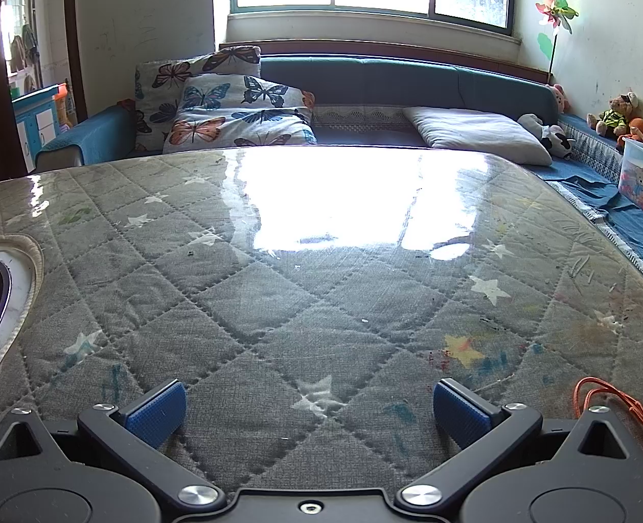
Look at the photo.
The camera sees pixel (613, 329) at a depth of 7.2 in.
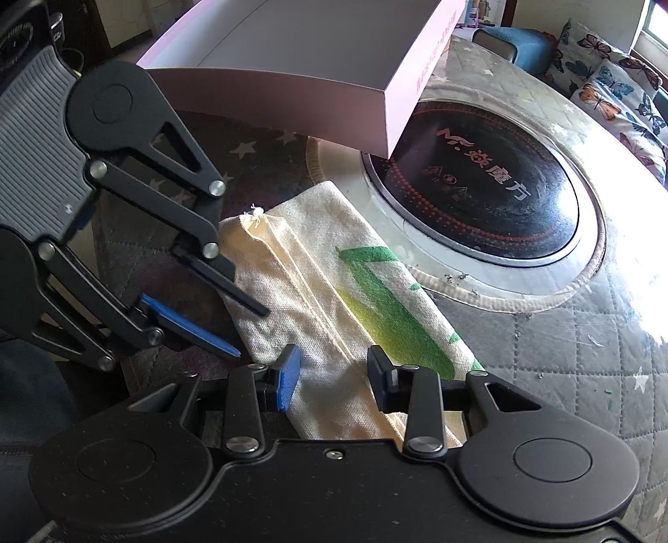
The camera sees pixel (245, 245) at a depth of 7.5 in.
